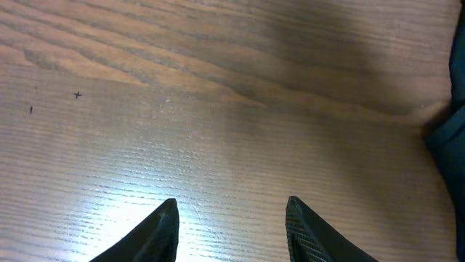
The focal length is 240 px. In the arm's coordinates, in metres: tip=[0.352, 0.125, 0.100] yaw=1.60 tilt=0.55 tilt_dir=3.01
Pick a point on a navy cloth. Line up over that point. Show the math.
Navy cloth: pixel (445, 141)
Spot straight below the gripper: (218, 184)
Gap right in the picture ≈ 0.205 m
Gap up in the picture ≈ 0.039 m
Picture right, in the arm's axes = (cos(yaw), sin(yaw)) = (cos(1.60), sin(1.60)) = (-0.029, 1.000)
Picture up, in the arm's axes = (-sin(yaw), cos(yaw)) = (-1.000, -0.029)
Move = gap right × picture right + gap up × picture up = 0.205 × (-0.029, 1.000) + 0.039 × (-1.000, -0.029) = (-0.045, 0.204) m
New position = tip + move = (0.352, 0.125) + (-0.045, 0.204) = (0.307, 0.329) m
Distance to move = √((-0.045)² + 0.204²) = 0.209 m
Lined up already (within 0.02 m)? 0.209 ≥ 0.02, so no
